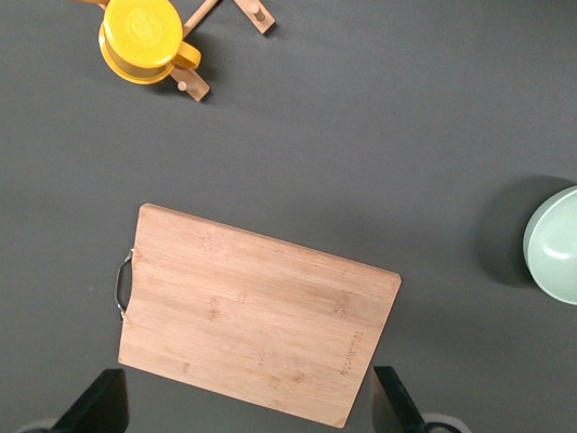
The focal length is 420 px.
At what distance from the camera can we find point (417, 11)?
0.441 m

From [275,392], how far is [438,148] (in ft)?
1.238

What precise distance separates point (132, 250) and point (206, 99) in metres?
0.213

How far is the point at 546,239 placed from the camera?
1.577 feet

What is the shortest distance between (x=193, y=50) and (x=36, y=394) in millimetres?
567

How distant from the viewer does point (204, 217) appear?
1.701 feet

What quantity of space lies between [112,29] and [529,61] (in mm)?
409

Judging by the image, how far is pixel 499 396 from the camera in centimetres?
54.9

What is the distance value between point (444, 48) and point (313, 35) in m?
0.137

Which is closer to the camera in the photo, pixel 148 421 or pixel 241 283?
pixel 241 283

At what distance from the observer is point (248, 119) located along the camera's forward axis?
484 millimetres

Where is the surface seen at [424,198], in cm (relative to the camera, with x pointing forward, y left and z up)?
(49.0, -15.7, 2.0)

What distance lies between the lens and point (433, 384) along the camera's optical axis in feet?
1.811

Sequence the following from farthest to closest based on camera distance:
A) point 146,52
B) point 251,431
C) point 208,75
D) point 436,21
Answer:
point 251,431, point 208,75, point 436,21, point 146,52

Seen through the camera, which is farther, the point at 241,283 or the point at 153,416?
the point at 153,416

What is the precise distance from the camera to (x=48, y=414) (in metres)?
0.626

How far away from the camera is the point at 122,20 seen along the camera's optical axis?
36.1 centimetres

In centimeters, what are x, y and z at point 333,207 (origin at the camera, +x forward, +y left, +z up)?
(50.2, -5.4, 1.0)

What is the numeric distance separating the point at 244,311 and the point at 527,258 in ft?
1.094

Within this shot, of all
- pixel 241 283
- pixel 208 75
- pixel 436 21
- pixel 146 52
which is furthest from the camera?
pixel 241 283

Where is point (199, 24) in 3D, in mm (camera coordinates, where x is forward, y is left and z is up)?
(462, 97, 209)

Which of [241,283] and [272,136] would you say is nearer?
[272,136]

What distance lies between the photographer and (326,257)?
508 millimetres
